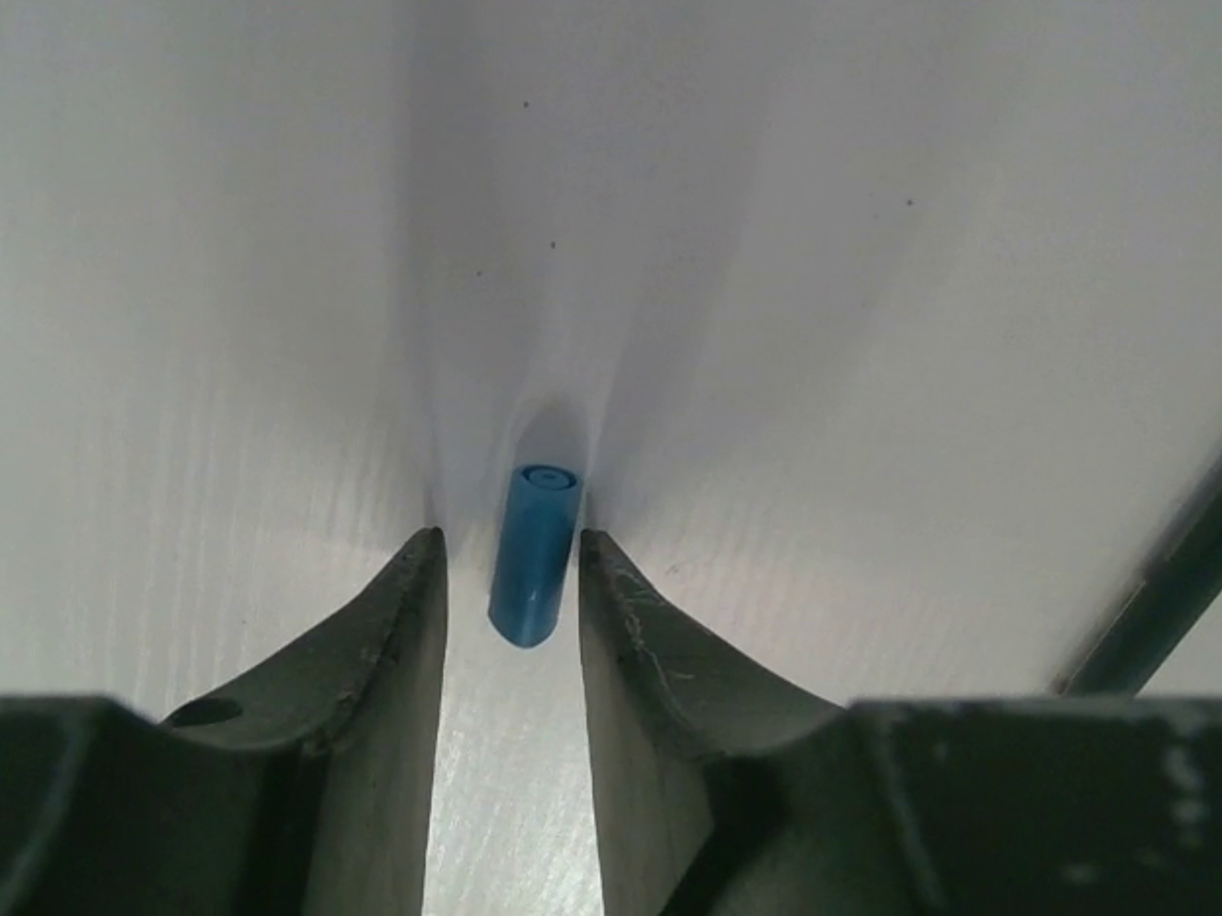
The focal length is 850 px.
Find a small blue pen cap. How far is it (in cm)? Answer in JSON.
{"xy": [542, 503], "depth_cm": 14.1}
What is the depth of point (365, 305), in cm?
13.4
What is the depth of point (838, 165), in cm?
12.4
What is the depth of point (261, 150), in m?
0.12
